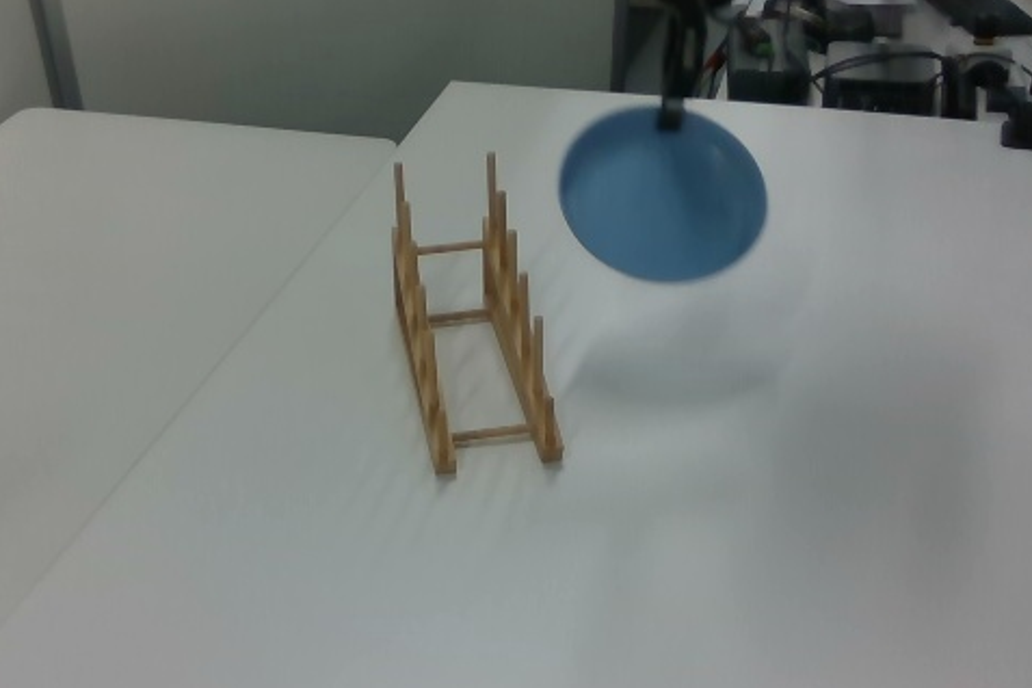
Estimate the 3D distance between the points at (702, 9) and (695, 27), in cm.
1.7
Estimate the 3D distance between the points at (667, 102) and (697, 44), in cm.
8.2
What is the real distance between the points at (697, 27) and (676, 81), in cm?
5.0
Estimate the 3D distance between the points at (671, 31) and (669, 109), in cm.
7.9
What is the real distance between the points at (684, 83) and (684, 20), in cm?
5.6
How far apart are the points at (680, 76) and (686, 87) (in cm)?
2.8
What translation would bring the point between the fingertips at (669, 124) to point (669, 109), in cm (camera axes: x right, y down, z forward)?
-0.6, -0.8, -2.6
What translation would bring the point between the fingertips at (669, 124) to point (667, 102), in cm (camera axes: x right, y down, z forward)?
-0.7, -1.5, -2.3
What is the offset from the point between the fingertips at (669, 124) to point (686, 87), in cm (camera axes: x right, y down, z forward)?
0.3, -2.0, -5.8
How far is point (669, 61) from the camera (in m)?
1.229
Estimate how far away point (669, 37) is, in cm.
121.3
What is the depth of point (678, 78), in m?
1.204
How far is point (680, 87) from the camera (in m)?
1.231
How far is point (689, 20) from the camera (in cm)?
118.1
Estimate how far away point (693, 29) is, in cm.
118.8
